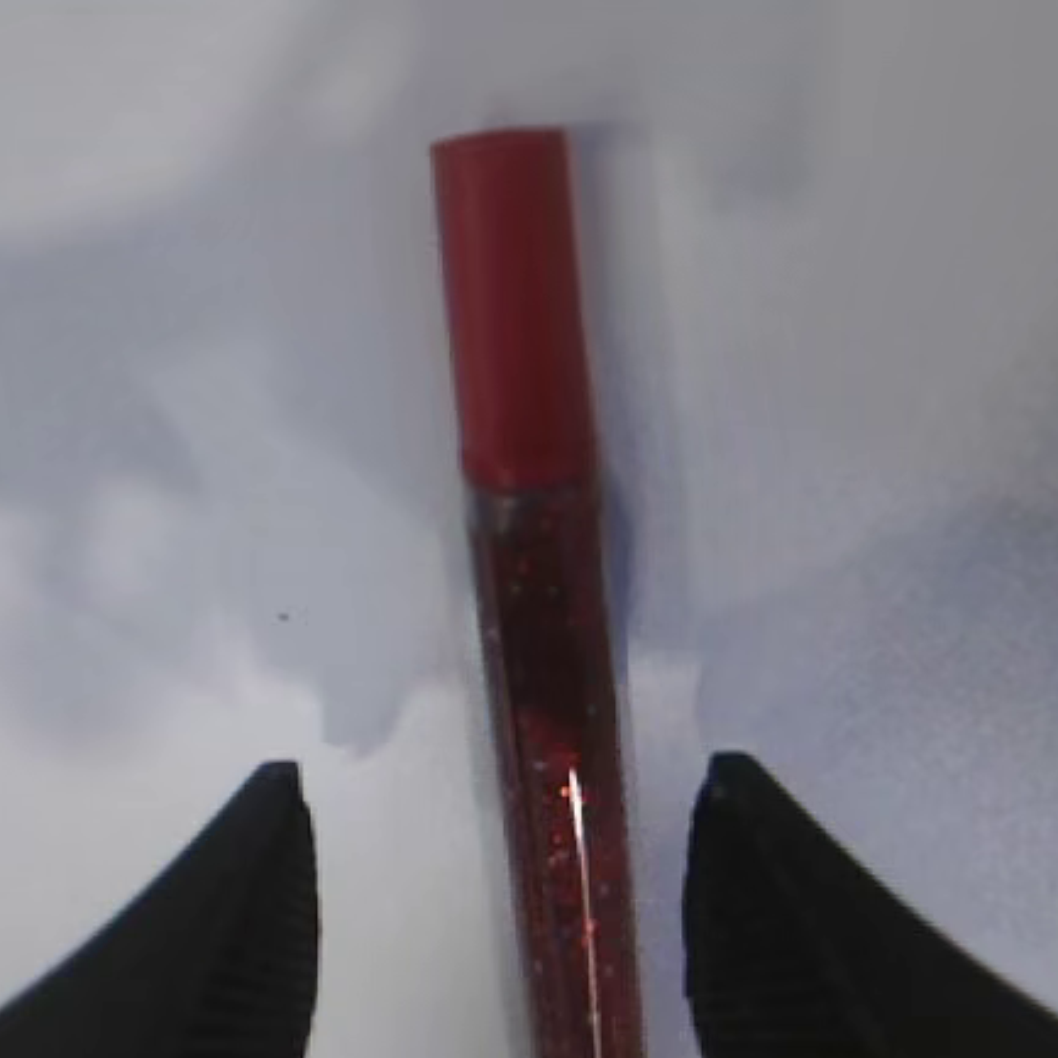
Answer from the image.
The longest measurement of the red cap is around 3 cm.
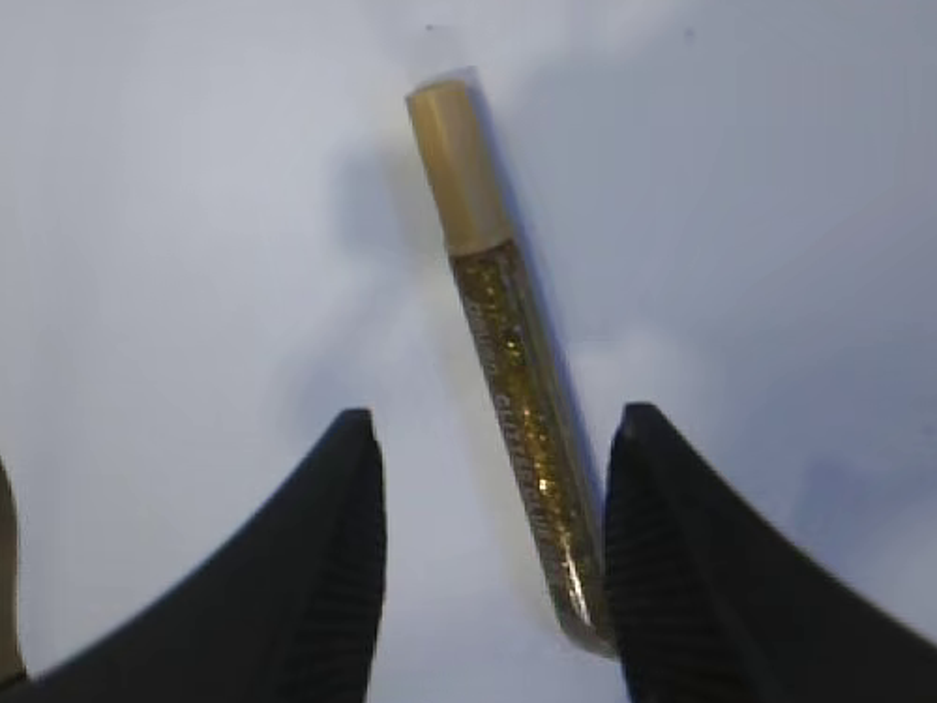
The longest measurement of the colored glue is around 13 cm.
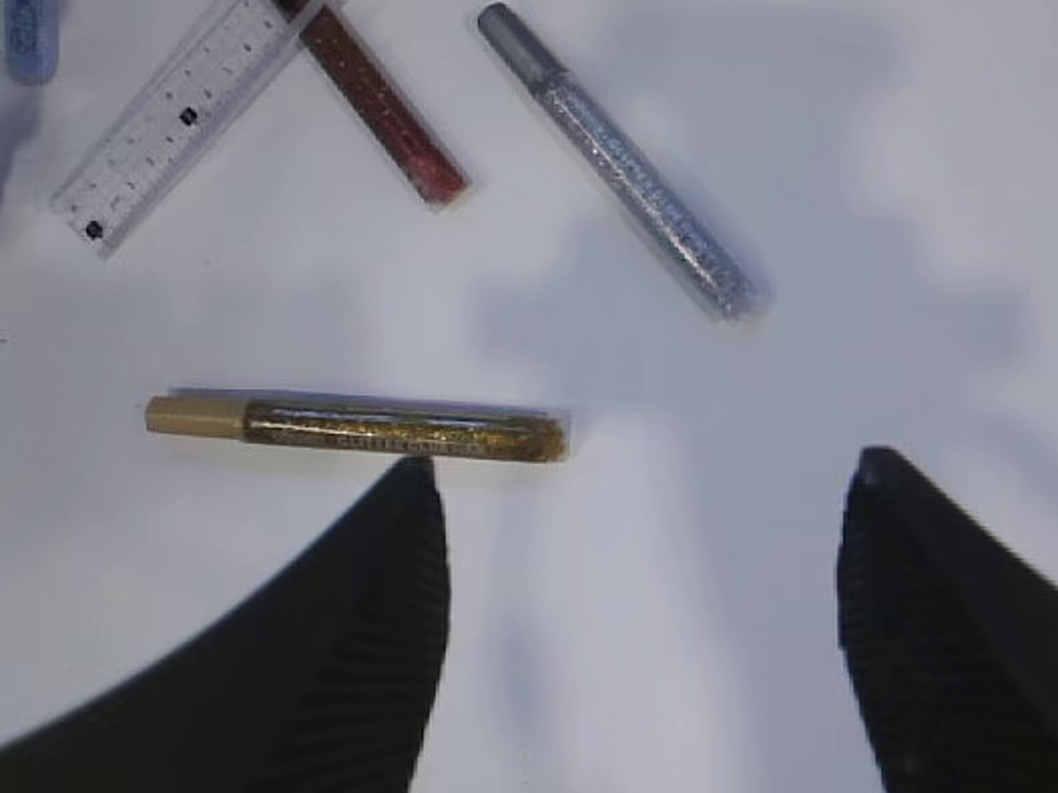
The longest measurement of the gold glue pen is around 13 cm.
